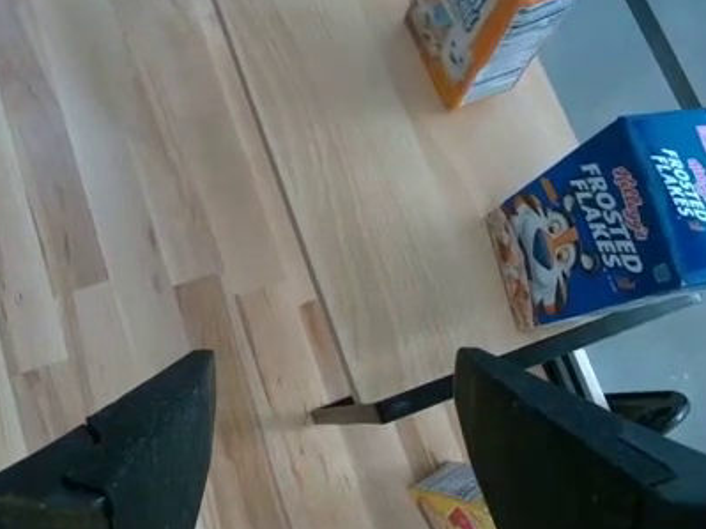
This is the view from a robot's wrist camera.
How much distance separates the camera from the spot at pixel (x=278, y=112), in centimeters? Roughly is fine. That's 34 cm.
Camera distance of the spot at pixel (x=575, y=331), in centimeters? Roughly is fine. Maybe 31 cm.
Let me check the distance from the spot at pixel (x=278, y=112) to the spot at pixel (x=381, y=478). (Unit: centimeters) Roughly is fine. Roughly 29 cm.
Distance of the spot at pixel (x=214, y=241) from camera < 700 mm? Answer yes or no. yes
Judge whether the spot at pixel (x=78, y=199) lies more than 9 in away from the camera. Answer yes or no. yes
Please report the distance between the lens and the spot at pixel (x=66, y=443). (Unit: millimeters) The camera is 66 mm from the spot at pixel (x=66, y=443).
